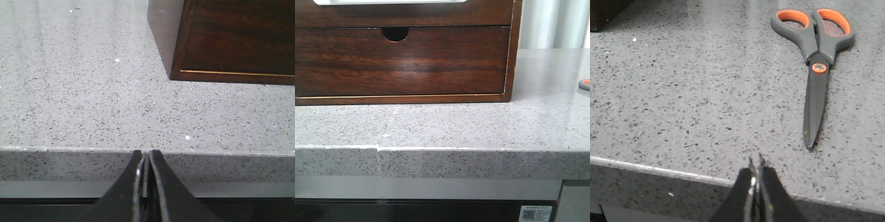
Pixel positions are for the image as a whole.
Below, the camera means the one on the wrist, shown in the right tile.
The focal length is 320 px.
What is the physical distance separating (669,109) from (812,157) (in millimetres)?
97

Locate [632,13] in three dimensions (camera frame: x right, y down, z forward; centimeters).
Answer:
(-10.3, -9.5, 32.1)

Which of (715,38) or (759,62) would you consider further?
(715,38)

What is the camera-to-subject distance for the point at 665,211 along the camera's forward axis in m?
0.191

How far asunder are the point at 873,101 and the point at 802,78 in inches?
2.17

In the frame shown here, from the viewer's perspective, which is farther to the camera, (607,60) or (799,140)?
(607,60)

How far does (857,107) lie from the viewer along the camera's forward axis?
22.1cm

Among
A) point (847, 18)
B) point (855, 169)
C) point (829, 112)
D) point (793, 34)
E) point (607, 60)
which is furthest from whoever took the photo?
point (847, 18)

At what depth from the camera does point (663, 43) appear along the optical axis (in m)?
0.279

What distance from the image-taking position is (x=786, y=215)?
3.21 inches

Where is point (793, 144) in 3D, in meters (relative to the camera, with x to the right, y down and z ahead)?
(0.034, 0.020, 0.191)

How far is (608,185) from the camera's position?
0.187 m

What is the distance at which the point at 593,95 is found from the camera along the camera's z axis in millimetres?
220

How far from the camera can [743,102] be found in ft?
0.724

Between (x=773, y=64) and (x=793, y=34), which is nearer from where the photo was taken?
(x=773, y=64)

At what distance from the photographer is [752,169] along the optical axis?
0.170 metres

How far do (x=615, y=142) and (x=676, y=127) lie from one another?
3.5 centimetres

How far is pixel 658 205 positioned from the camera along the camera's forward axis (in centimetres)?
18.9

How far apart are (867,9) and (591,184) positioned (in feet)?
1.102

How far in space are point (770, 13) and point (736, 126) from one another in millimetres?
184

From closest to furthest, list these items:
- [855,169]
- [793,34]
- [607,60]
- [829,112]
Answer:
1. [855,169]
2. [829,112]
3. [607,60]
4. [793,34]

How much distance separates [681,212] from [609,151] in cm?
5.3

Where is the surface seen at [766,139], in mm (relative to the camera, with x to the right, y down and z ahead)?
(17, 17, 194)
